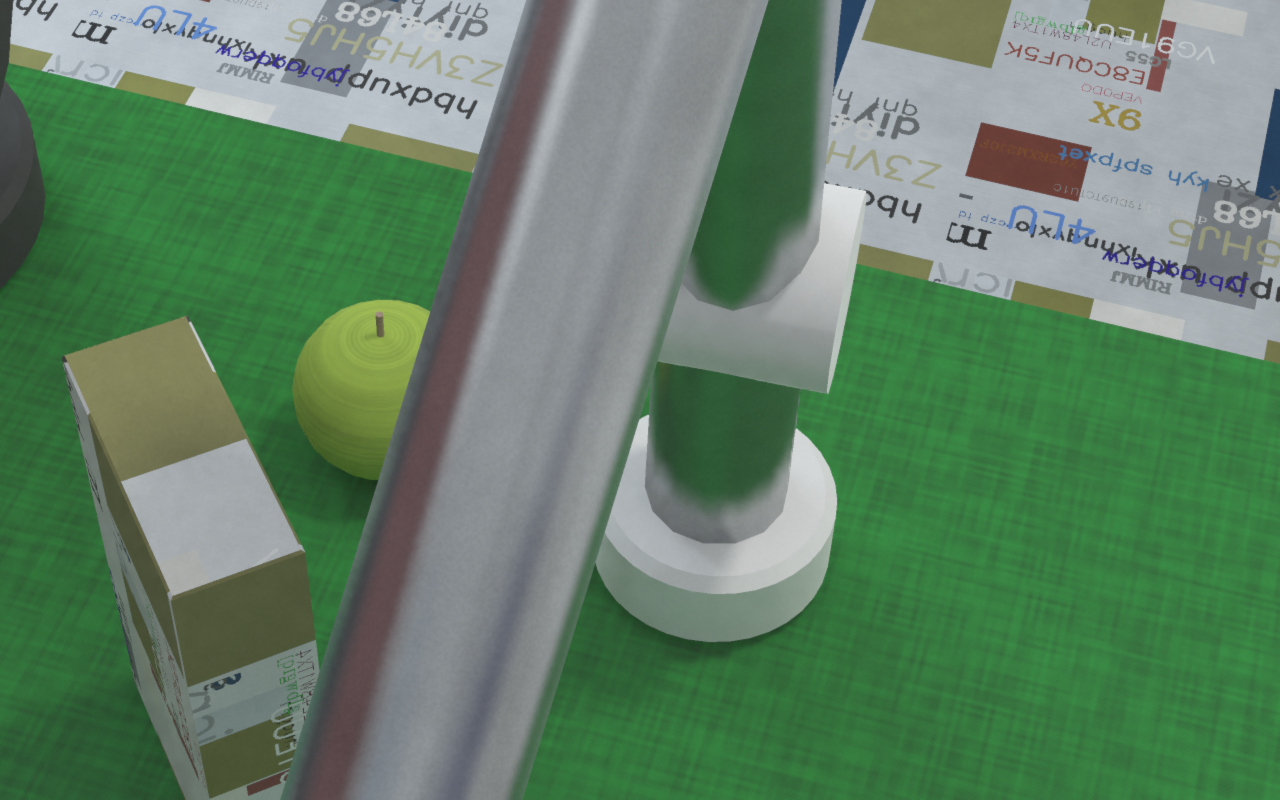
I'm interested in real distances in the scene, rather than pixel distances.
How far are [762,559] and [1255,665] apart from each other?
168 millimetres

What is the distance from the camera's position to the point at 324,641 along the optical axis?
798mm

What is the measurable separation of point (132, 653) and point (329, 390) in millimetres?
108

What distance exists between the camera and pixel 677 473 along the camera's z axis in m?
0.764

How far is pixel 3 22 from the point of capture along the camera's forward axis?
2.847 feet

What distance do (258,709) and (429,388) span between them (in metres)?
0.220

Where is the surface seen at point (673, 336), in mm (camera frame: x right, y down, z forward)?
(10, -18, 702)

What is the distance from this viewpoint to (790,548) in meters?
0.785

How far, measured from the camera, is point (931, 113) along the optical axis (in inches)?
73.91

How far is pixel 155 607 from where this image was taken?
0.651 metres

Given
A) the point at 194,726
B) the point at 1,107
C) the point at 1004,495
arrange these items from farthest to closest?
1. the point at 1,107
2. the point at 1004,495
3. the point at 194,726

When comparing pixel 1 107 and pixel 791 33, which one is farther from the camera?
pixel 1 107

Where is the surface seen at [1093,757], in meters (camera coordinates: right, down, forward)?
(0.144, 0.114, 0.780)

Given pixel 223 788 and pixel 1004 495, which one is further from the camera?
pixel 1004 495

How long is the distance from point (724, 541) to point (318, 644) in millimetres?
136

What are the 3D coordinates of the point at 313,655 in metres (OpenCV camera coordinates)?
(-0.088, 0.069, 0.659)

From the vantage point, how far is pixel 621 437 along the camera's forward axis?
1.573 ft

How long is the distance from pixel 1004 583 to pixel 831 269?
0.589ft

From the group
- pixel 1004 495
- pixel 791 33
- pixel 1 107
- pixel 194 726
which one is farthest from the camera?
pixel 1 107

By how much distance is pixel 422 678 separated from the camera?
0.466 m

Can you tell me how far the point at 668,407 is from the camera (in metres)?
0.747

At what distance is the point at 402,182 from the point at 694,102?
0.472m

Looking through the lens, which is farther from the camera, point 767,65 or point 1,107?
point 1,107
